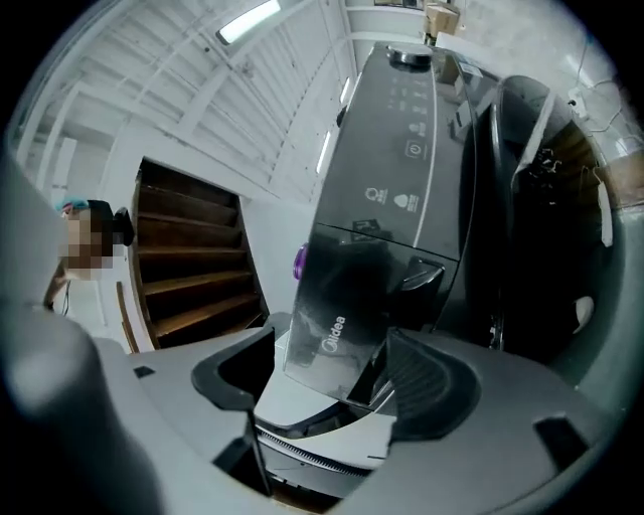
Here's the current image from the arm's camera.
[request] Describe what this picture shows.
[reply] A wide-angle view from a gripper shows its black jaws in front of a dark Midea appliance in a white room, with a wooden staircase and a person with a blurred face on the left.
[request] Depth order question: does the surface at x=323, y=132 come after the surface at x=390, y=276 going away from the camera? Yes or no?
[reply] Yes
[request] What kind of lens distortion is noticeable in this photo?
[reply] Fisheye distortion with dark corners
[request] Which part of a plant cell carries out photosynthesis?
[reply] The chloroplast
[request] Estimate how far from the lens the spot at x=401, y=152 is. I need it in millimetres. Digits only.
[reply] 107
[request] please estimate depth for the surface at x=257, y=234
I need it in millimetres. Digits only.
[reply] 1772
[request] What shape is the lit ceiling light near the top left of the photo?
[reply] A long rectangle
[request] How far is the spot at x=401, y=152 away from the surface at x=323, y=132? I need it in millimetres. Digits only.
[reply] 4696
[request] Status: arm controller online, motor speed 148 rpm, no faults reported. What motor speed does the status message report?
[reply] The reported motor speed is 148 rpm.
